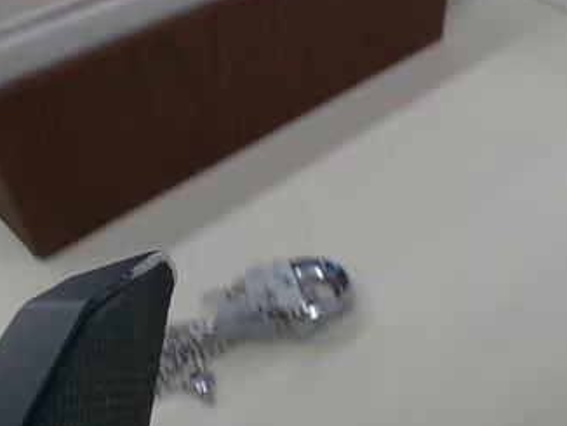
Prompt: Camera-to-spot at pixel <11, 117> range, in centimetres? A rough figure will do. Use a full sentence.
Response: Judging by eye, the spot at pixel <11, 117> is 16 centimetres from the camera.

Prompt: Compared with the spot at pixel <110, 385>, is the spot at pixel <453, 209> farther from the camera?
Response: Yes

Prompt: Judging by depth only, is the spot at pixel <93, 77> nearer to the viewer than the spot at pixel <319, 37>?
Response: Yes

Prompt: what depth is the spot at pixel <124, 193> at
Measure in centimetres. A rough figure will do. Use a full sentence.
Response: The camera is separated from the spot at pixel <124, 193> by 20 centimetres.

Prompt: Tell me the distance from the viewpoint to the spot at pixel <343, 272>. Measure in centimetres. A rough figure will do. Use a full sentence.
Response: In camera coordinates, the spot at pixel <343, 272> has a depth of 17 centimetres.

